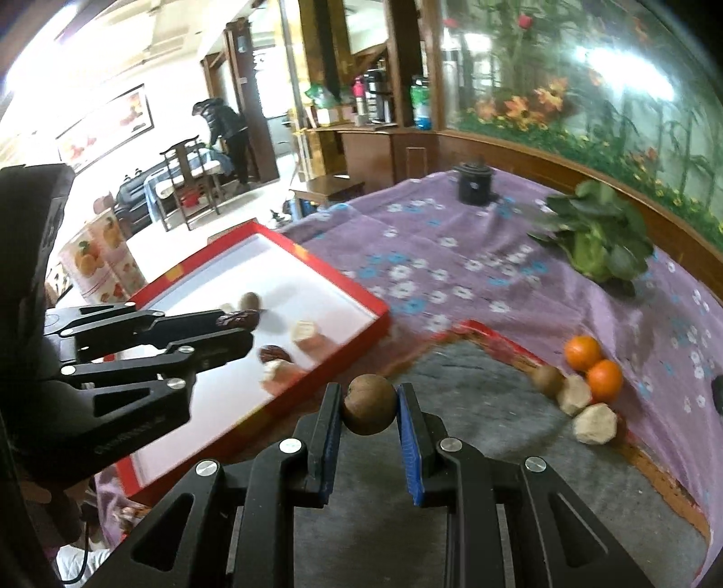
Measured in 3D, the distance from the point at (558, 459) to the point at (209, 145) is 384cm.
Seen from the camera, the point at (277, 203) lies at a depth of 263cm.
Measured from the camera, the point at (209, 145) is 274cm away.
